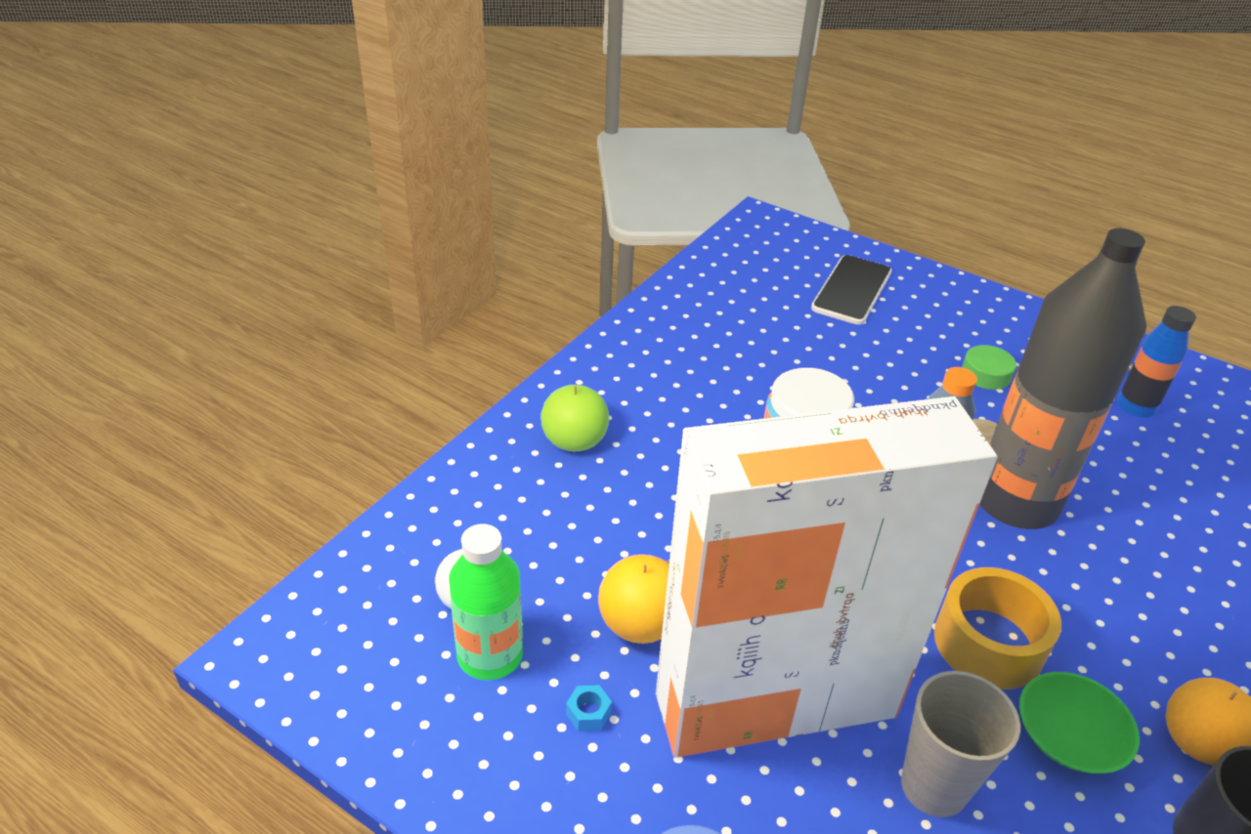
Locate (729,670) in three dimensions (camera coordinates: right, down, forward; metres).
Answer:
(0.077, 0.187, 0.755)

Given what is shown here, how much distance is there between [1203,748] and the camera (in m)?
0.808

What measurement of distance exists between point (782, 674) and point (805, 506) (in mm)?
185

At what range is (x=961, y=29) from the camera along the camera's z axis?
3.889 metres

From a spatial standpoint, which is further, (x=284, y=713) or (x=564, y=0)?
(x=564, y=0)

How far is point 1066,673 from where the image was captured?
2.849 feet

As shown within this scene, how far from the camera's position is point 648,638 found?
0.873m

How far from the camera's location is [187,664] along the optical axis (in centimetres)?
86.8

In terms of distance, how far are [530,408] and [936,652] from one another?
1.622 ft

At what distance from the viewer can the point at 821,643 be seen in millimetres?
757

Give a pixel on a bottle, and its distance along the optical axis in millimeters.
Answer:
[1066, 385], 911 millimeters

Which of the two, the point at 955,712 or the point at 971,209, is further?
the point at 971,209

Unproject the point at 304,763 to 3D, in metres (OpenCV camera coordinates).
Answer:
(-0.252, 0.272, 0.805)

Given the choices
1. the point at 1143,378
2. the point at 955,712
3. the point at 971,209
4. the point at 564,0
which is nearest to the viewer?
the point at 955,712

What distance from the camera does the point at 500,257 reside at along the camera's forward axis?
8.436 feet

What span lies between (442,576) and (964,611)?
0.476 metres

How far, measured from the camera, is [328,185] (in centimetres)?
280.9

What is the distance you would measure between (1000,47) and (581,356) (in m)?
3.212
